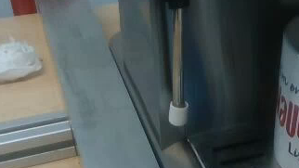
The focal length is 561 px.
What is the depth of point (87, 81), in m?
0.475
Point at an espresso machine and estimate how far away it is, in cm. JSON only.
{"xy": [230, 13], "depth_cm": 35.6}
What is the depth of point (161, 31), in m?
0.358
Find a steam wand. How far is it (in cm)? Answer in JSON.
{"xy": [177, 59], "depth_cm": 35.9}
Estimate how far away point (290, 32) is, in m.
0.344
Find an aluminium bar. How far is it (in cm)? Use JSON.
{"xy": [109, 161], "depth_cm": 39.8}
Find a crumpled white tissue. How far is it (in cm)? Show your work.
Location: (12, 61)
Opposite edges: (1, 44), (14, 81)
Apparent size = √((14 - 1)² + (81 - 44)²) = 39 px
True size ≈ 3.8 cm
Distance = focal length × true size / apparent size = 561 × 3.8 / 39 = 54.7 cm
